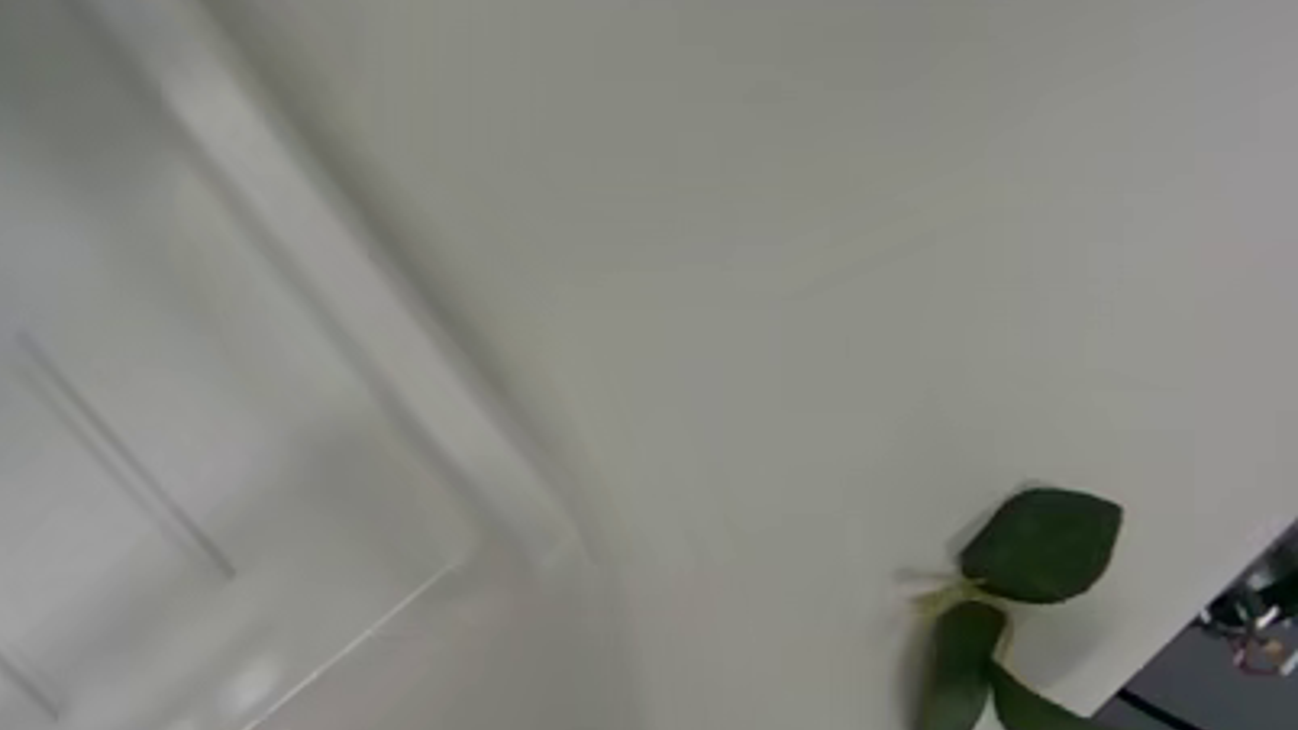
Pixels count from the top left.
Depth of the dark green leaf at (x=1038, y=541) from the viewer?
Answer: 36.0 cm
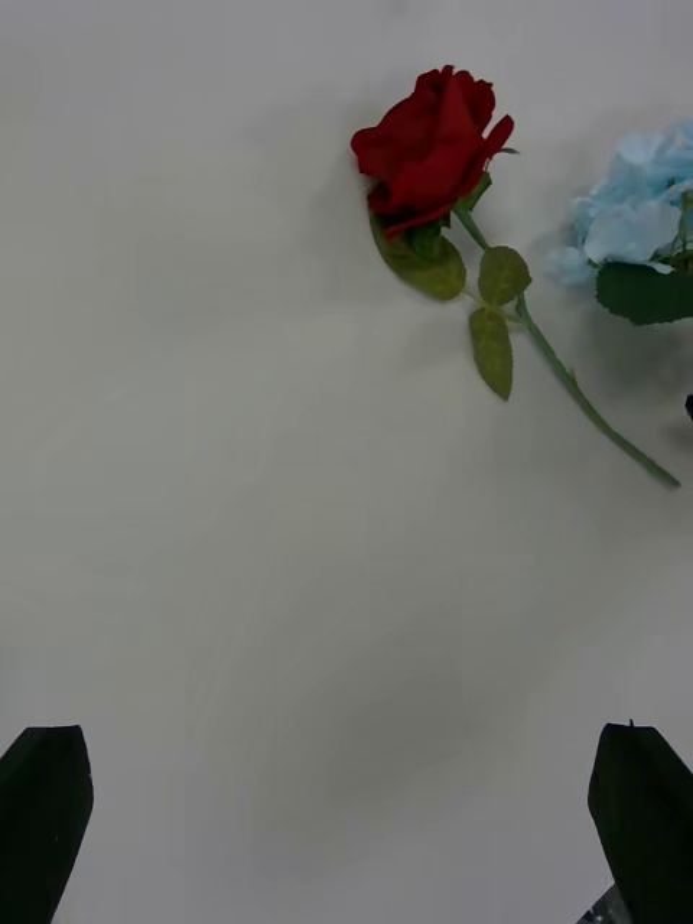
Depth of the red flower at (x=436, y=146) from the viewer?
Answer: 29.0 cm
